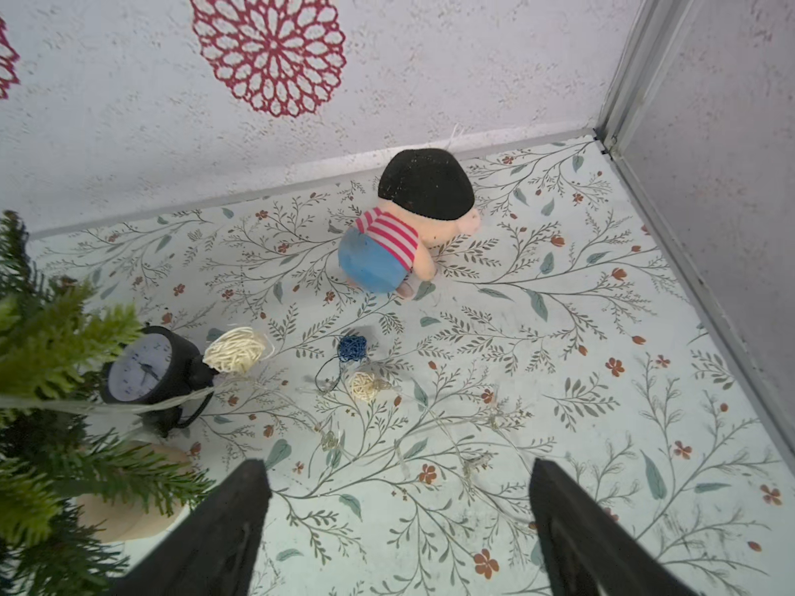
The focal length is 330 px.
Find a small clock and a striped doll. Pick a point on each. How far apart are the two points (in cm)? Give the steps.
Small clock: pixel (148, 371), depth ≈ 35.7 cm
Striped doll: pixel (391, 243), depth ≈ 35.4 cm
Offset across the image ≈ 29.1 cm
Depth offset = 35.7 − 35.4 = 0.3 cm
Straight-line distance = √(offset across the image² + depth offset²) = √(29.1² + 0.3²) = 29.1 cm
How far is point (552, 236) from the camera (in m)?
0.413
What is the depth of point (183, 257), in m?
0.481
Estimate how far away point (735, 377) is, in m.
0.312
